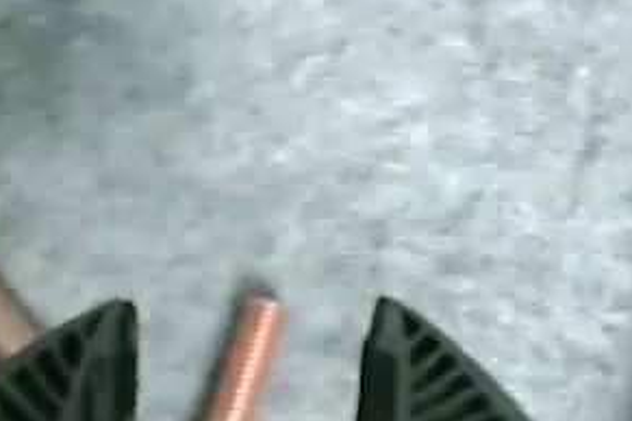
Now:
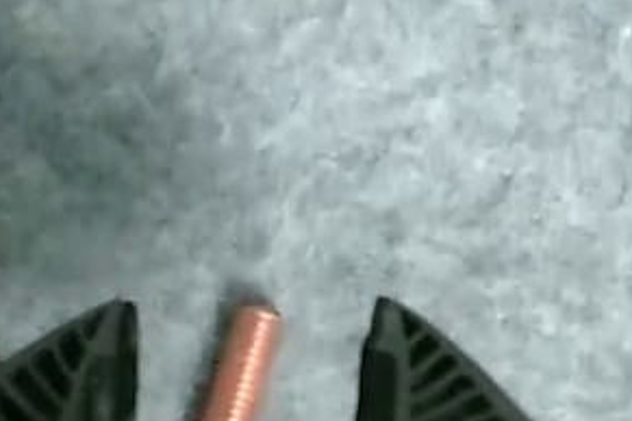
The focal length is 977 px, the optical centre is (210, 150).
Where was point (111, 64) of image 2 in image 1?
[149, 90]
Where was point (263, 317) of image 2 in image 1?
[268, 306]
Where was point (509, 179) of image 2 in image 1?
[478, 194]
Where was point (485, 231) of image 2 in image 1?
[456, 237]
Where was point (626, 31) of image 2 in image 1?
[583, 70]
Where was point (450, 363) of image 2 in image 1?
on the gripper
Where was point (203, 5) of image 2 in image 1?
[227, 41]
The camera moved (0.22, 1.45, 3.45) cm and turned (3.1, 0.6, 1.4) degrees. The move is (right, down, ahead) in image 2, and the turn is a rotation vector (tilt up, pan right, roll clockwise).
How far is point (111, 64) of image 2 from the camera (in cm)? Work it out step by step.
In image 1: (149, 90)
Lens distortion: small
Without the rotation = (149, 90) rotated by (-3.1, -0.6, -1.4) degrees = (138, 145)
Parallax in y = 145 − 64 = 81 px
Pixels from centre = 145 − 150 = -5 px
Depth = (focal length × move down − pixels from centre × move ahead) / parallax = (977 × 1.45 − (-5) × 3.45) / 81 = (1416.65 − (-17.25)) / 81 = 1433.9 / 81 = 17.7 cm
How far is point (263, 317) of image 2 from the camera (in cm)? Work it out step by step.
In image 1: (268, 306)
Lens distortion: small
Without the rotation = (268, 306) rotated by (-3.1, -0.6, -1.4) degrees = (263, 359)
Parallax in y = 359 − 317 = 42 px
Pixels from centre = 359 − 150 = 209 px
Depth = (focal length × move down − pixels from centre × move ahead) / parallax = (977 × 1.45 − 209 × 3.45) / 42 = (1416.65 − 721.05) / 42 = 695.6 / 42 = 16.6 cm
